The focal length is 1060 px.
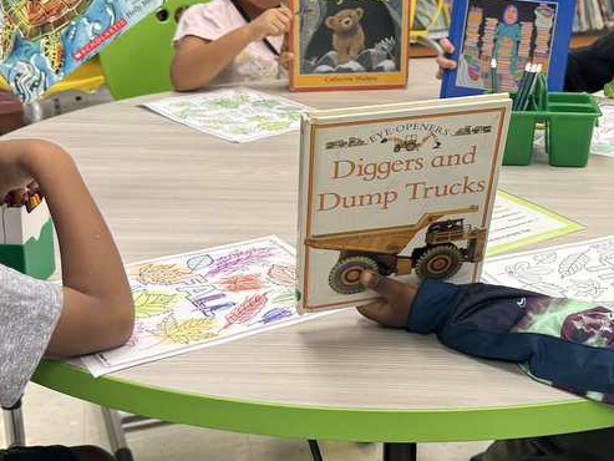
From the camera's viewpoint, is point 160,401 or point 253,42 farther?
point 253,42

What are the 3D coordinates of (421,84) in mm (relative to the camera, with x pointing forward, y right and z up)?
(2188, 240, 306)

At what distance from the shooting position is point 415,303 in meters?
1.11

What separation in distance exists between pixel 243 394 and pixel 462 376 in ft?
0.71

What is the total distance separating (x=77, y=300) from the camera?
107 cm

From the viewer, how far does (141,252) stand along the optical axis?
4.36ft

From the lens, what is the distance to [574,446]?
52.8 inches

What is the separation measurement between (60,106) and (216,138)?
93.9 inches

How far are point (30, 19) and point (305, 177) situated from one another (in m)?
0.77

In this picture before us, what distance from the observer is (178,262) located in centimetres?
130

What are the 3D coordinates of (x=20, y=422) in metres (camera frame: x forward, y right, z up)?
(2.20, -0.57, -0.38)

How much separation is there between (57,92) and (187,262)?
96.8 inches

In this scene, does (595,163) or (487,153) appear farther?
(595,163)

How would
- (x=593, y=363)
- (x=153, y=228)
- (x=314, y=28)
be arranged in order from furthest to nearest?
(x=314, y=28) > (x=153, y=228) > (x=593, y=363)

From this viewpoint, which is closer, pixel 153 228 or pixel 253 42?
pixel 153 228

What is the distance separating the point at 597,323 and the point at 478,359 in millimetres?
126

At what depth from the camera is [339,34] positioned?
2.08m

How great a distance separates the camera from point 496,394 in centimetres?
102

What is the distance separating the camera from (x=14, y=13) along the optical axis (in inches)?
61.9

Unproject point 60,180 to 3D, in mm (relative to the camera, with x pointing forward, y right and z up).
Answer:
(1172, -264, 55)

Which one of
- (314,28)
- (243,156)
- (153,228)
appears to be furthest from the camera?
(314,28)

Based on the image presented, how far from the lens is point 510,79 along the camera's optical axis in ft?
5.97

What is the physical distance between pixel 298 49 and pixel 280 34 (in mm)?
163
